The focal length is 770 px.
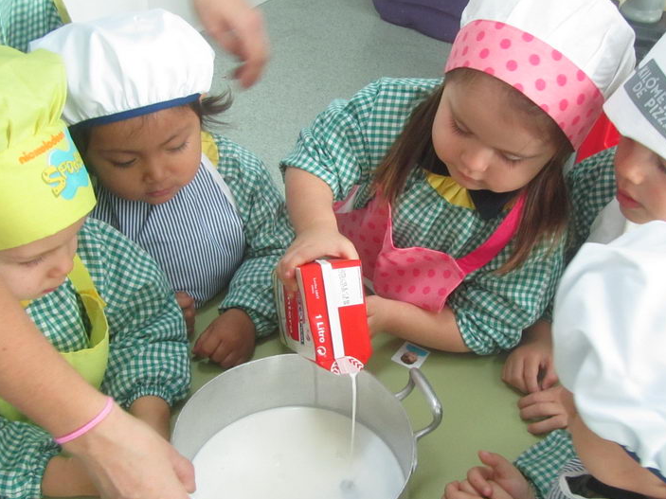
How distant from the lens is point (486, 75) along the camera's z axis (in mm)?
735

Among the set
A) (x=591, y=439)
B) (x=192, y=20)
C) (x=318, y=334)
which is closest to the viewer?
(x=591, y=439)

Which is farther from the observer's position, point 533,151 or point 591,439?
point 533,151

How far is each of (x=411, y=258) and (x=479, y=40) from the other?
26cm

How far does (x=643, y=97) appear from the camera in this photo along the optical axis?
2.24 ft

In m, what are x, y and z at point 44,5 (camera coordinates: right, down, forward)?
(-0.29, -0.25, 0.79)

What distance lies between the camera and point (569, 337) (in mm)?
488

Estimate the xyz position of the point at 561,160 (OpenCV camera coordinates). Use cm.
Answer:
(24, -9, 81)

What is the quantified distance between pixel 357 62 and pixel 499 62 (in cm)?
141

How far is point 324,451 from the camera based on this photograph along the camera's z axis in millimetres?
759

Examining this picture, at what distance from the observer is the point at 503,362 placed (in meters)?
0.86

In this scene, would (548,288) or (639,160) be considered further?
(548,288)

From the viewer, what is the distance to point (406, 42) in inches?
86.4

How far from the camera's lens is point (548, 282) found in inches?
33.4

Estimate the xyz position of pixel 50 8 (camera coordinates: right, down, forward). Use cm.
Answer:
(-29, -25, 80)

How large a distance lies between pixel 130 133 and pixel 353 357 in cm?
35

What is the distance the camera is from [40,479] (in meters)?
0.69

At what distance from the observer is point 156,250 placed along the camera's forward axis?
94 cm

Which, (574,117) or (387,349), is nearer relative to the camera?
(574,117)

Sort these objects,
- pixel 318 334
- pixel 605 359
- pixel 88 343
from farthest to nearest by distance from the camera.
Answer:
pixel 88 343
pixel 318 334
pixel 605 359

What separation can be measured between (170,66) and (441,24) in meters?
1.54

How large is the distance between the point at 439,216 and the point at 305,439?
292 millimetres

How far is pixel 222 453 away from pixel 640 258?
46 cm
